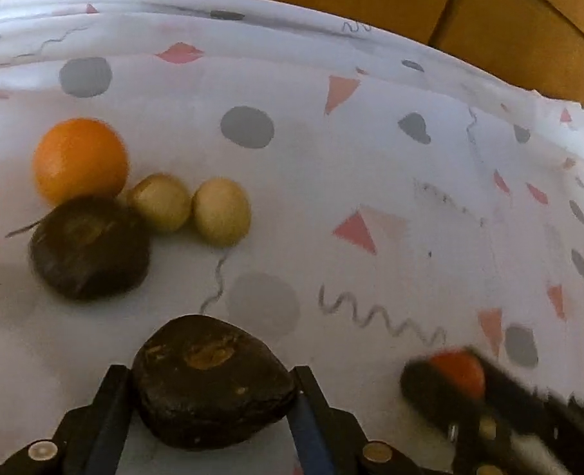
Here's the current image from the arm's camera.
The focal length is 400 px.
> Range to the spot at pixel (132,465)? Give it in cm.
About 9.8 centimeters.
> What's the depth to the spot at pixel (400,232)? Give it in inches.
About 8.3 inches.
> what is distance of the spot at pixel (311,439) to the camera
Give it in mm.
About 84 millimeters.
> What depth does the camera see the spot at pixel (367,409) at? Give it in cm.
About 14.0 centimeters.
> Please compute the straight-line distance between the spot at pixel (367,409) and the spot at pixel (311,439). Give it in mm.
About 64 millimeters.
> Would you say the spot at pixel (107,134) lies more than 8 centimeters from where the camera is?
Yes.
